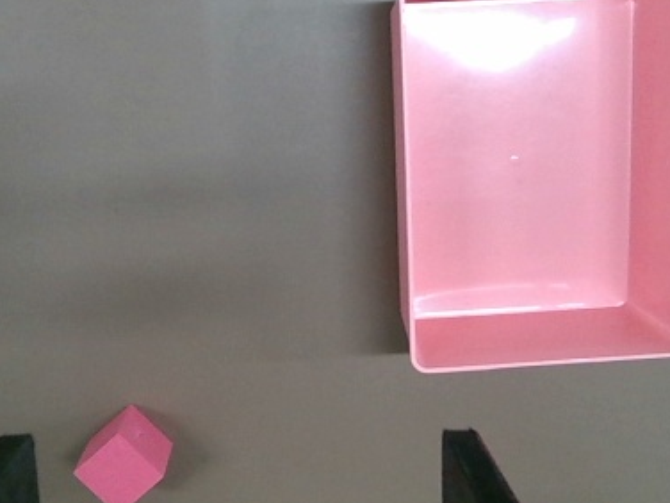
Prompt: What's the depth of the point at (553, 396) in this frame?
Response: About 717 millimetres.

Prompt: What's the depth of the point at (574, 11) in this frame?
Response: About 620 millimetres.

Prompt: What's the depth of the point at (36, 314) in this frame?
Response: About 654 millimetres.

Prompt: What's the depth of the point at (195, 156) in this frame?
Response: About 628 millimetres.

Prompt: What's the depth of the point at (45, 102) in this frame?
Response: About 604 millimetres.

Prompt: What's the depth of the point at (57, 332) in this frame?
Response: About 661 millimetres.

